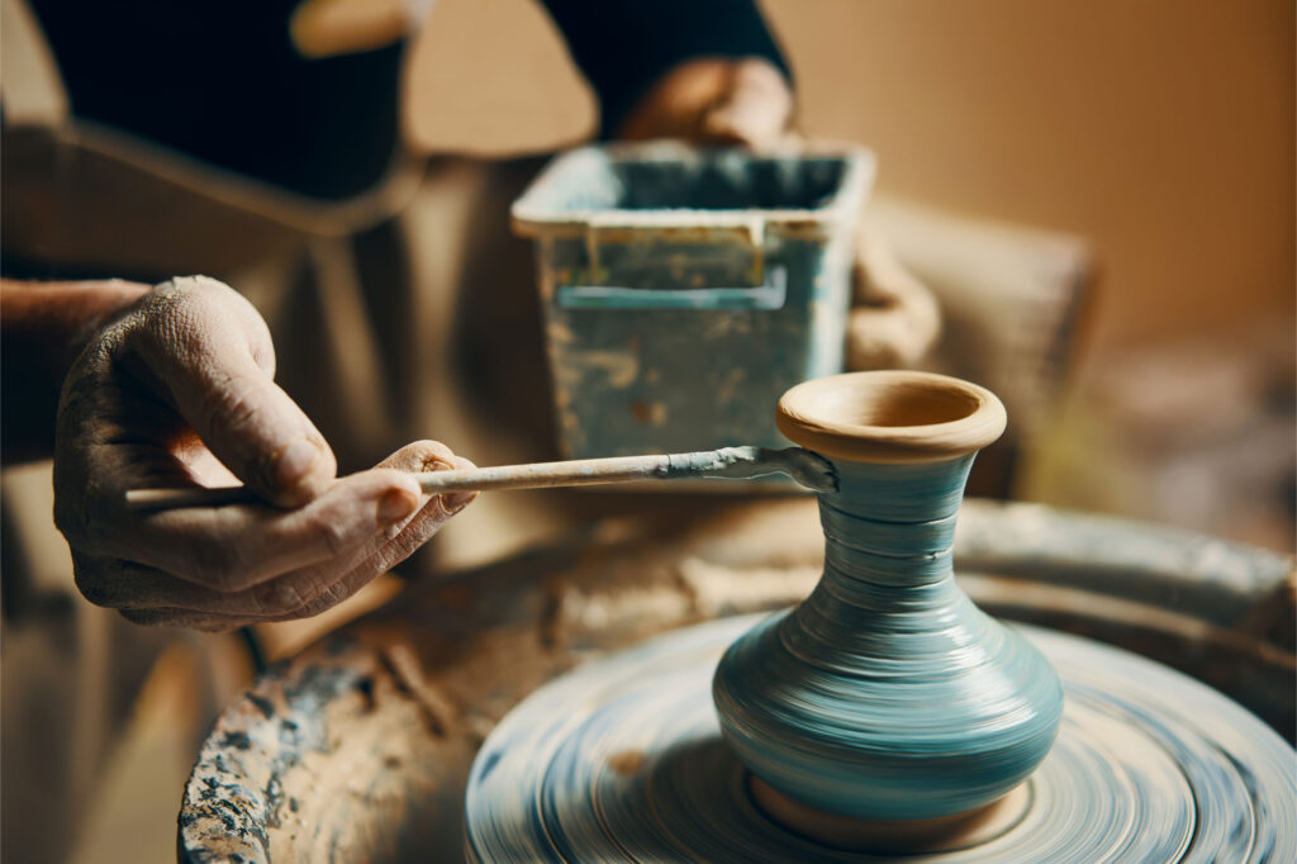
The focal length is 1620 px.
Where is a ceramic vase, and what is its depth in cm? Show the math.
Location: (887, 625)
Edge pixels: (887, 819), (896, 371)
Apparent size = sqrt((896 - 887)**2 + (819 - 371)**2) = 448 px
True size ~ 14.1 cm
Depth = focal length * true size / apparent size = 1620 * 14.1 / 448 = 51.0 cm
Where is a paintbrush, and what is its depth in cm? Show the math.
Location: (561, 478)
Edge pixels: (126, 498), (826, 463)
Apparent size = sqrt((826 - 126)**2 + (498 - 463)**2) = 701 px
True size ~ 20.8 cm
Depth = focal length * true size / apparent size = 1620 * 20.8 / 701 = 48.1 cm
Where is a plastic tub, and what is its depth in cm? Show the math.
Location: (689, 288)
Edge pixels: (554, 381), (873, 161)
Apparent size = sqrt((873 - 554)**2 + (381 - 161)**2) = 388 px
True size ~ 15.1 cm
Depth = focal length * true size / apparent size = 1620 * 15.1 / 388 = 63.0 cm
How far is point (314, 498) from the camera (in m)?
0.454
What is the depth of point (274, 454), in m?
0.450
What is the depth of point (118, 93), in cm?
85.6
